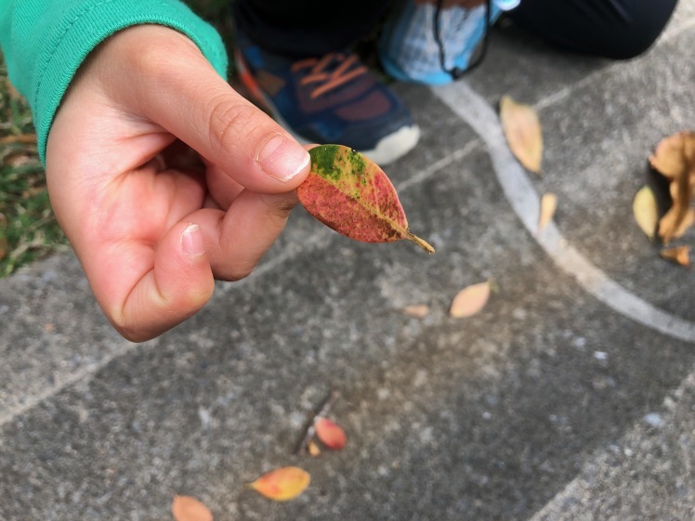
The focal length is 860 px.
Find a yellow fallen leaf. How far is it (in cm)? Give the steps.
Location: (522, 133)
Opposite edges: (508, 96), (539, 174)
Size in pixels = sqrt((539 - 508)^2 + (174 - 96)^2) = 84 px
Actual size ≈ 6.4 cm
Depth = focal length * actual size / size in pixels = 860 * 6.4 / 84 = 65.5 cm
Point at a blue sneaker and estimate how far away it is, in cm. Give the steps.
Location: (329, 100)
Opposite edges: (234, 56), (416, 141)
Size in pixels = sqrt((416 - 234)^2 + (141 - 56)^2) = 201 px
Actual size ≈ 15.3 cm
Depth = focal length * actual size / size in pixels = 860 * 15.3 / 201 = 65.5 cm
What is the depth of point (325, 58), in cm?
66.5
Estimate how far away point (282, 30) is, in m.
0.64
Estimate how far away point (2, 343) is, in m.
0.55
